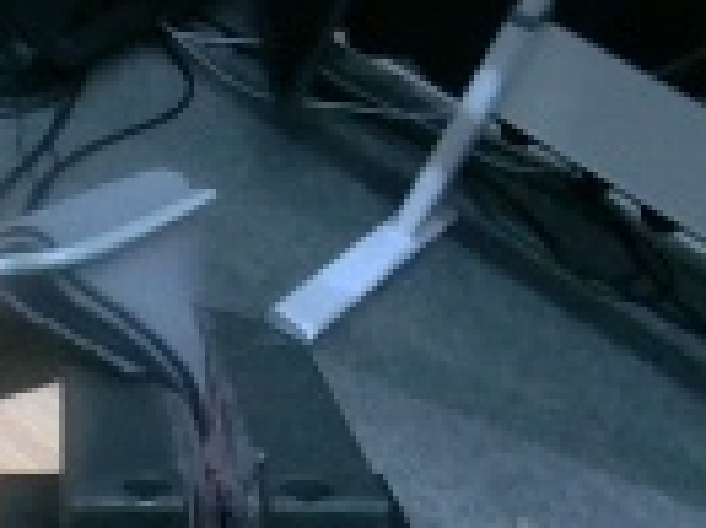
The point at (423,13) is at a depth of 216.9 cm.
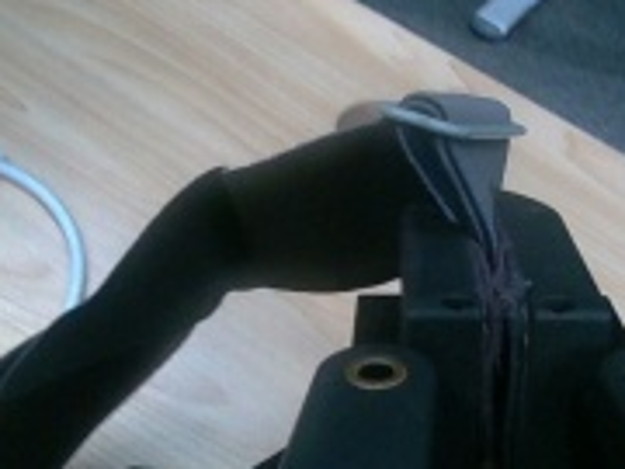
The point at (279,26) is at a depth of 43.5 cm.
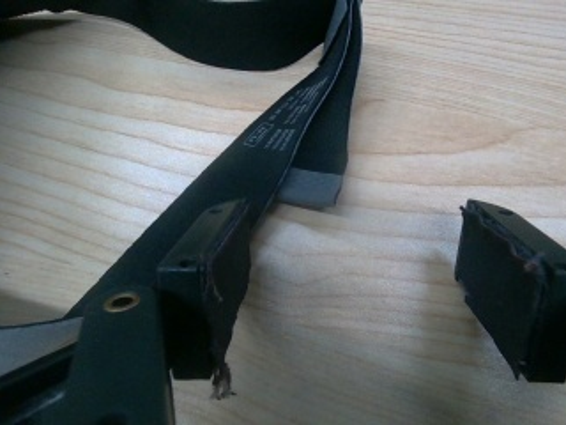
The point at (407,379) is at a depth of 9.4 cm.
